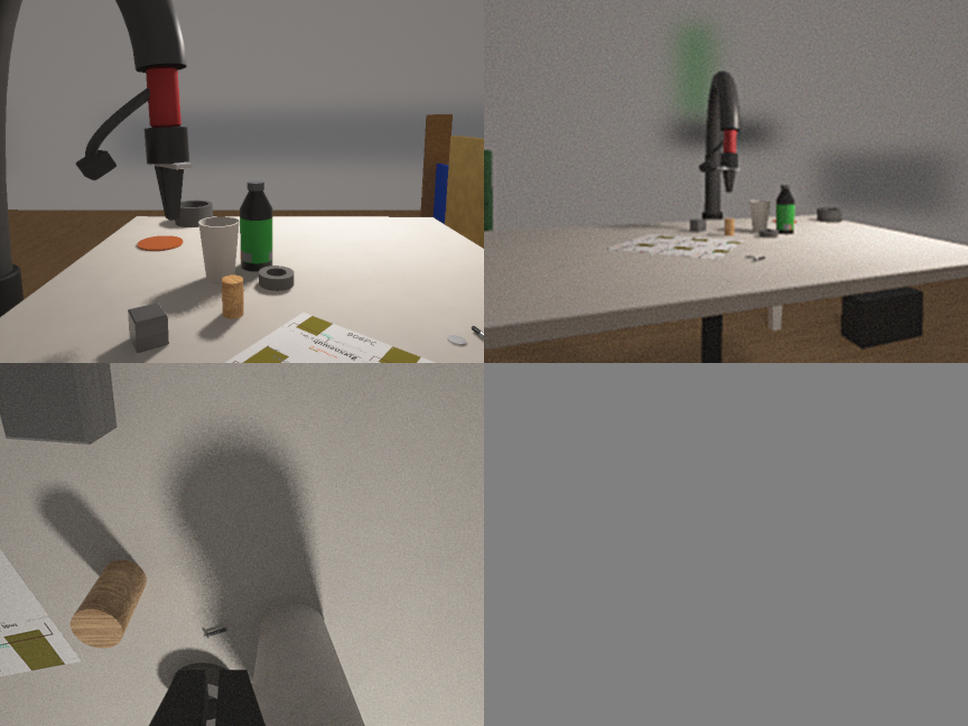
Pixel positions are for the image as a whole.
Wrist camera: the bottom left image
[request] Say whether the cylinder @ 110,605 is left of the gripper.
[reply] yes
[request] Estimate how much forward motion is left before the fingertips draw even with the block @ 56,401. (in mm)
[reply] 87 mm forward.
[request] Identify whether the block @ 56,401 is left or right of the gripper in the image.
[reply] The answer is left.
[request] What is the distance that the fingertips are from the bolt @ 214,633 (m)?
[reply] The bolt @ 214,633 is 0.155 m away.
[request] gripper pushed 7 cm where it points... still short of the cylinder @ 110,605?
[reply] yes
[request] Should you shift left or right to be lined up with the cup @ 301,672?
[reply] I'm going with right.
